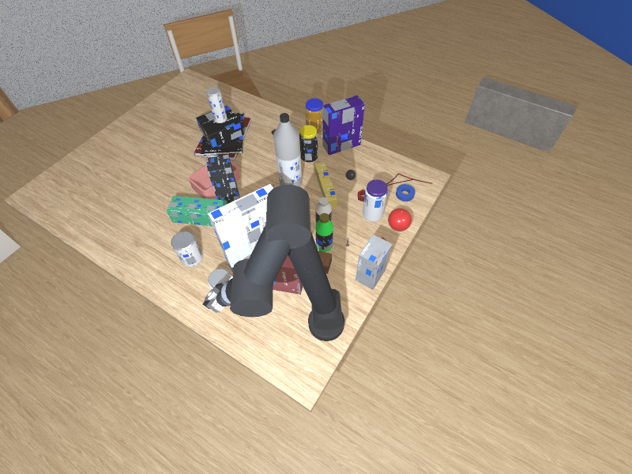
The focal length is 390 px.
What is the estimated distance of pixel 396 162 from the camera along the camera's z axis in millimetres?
1560

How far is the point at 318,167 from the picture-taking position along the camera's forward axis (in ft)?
4.88

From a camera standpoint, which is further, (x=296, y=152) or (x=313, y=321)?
(x=296, y=152)

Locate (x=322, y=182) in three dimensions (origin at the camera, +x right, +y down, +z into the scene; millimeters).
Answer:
(25, -204, 1443)

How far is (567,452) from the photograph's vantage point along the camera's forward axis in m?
1.76

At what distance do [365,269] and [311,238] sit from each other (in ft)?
1.43

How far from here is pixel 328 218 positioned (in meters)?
1.21

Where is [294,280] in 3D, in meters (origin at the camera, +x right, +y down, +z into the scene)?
(-0.065, 0.131, 1.165)

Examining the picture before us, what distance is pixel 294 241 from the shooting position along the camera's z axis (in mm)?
719

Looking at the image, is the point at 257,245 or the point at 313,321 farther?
the point at 313,321

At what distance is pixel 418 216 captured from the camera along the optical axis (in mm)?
1406

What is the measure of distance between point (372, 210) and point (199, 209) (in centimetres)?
60.0

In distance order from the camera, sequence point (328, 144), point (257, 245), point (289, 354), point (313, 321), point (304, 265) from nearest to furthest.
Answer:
point (257, 245)
point (304, 265)
point (313, 321)
point (289, 354)
point (328, 144)

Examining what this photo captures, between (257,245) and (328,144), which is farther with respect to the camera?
(328,144)

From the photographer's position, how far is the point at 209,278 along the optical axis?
44.93 inches

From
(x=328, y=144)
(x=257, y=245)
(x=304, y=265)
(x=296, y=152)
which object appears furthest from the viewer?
(x=328, y=144)

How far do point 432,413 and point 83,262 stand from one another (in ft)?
7.05

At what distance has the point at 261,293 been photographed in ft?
2.42

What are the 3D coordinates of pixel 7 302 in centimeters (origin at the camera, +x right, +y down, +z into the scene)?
(-176.2, 37.7, 222.0)

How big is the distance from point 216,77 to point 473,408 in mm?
2515

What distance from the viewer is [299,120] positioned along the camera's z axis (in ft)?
5.62

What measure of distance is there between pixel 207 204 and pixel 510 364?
169.1 centimetres

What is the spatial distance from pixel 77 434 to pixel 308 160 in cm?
167.4
